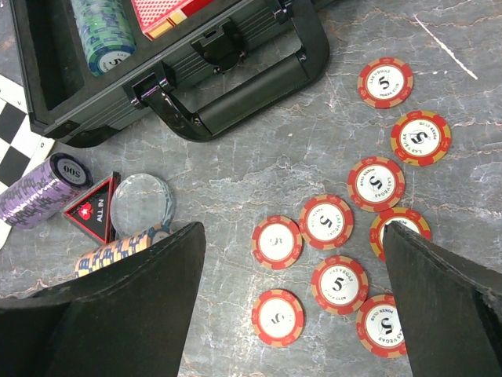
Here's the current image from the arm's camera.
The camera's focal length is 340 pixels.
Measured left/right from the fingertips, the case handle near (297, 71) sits 0.002 metres to the right.
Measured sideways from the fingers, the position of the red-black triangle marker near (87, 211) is 0.187 metres to the left.
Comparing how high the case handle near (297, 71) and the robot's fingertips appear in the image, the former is higher.
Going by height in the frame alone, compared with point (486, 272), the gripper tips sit higher.
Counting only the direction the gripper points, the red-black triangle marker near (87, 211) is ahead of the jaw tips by 0.094 metres.
